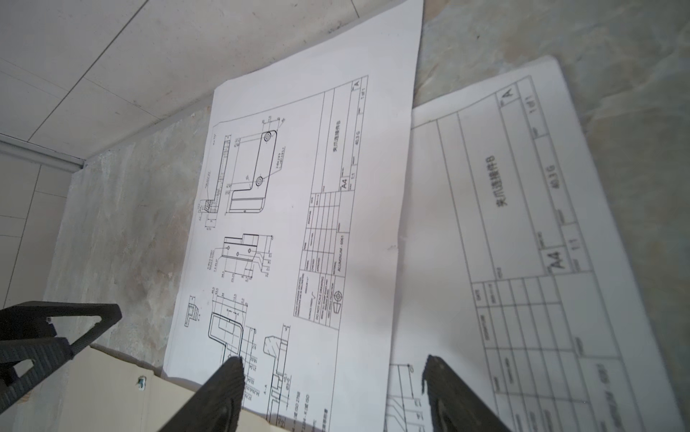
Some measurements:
Question: distance left right from fingers to the sheet located at (286, 294)?
Answer: Left: 3.0 cm.

Question: Please estimate how far the sheet located at (286, 294) lies ahead of the gripper tips along its pointing axis.
Answer: 6.5 cm.

